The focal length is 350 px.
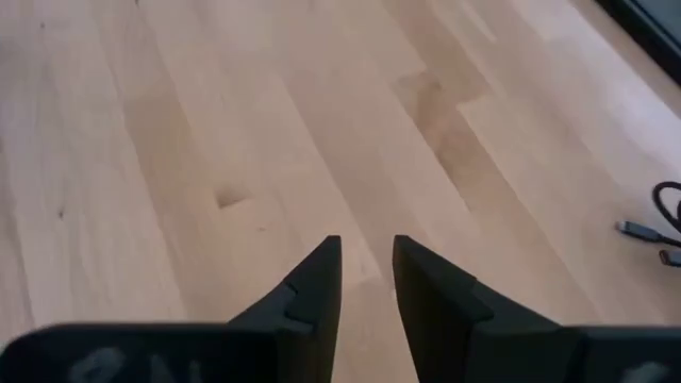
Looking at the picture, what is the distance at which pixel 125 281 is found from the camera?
0.823 feet

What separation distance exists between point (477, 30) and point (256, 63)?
240 mm

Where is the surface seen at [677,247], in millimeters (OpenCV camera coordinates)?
(294, 49, 297)

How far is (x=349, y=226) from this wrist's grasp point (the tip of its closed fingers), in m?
0.172

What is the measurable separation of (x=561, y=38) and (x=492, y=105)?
0.136 meters

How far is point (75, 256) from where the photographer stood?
0.254 meters

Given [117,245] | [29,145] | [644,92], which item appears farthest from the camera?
[644,92]

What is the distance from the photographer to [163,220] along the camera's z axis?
0.885 feet

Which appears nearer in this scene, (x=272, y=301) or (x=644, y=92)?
(x=272, y=301)

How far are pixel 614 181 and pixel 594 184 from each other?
0.072 ft

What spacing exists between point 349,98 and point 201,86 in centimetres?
13.8

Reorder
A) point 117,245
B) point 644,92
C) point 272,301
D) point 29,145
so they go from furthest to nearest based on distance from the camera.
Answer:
1. point 644,92
2. point 29,145
3. point 117,245
4. point 272,301

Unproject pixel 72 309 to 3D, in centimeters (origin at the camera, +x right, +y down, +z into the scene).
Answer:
(-18.8, 8.3, 24.1)

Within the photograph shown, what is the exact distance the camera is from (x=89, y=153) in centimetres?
28.4

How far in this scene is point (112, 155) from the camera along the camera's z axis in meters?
0.286

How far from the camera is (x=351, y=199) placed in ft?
0.951

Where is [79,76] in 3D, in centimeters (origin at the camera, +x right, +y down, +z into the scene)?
(-23.6, -10.5, 31.1)

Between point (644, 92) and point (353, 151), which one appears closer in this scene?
point (353, 151)

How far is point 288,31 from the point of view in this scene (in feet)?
1.155

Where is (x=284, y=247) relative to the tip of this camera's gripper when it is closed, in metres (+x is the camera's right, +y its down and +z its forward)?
(-0.053, 0.025, 0.161)

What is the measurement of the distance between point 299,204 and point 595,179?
0.273 metres

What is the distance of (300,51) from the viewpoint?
0.344 metres

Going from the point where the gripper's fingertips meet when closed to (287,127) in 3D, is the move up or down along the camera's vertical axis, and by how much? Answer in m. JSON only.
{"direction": "up", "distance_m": 0.076}

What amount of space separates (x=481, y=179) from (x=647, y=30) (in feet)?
0.925

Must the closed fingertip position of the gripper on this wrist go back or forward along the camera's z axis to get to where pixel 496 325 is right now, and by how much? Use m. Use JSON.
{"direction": "back", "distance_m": 0.052}

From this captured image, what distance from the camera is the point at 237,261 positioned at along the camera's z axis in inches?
10.37

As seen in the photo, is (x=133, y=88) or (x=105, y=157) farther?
(x=133, y=88)
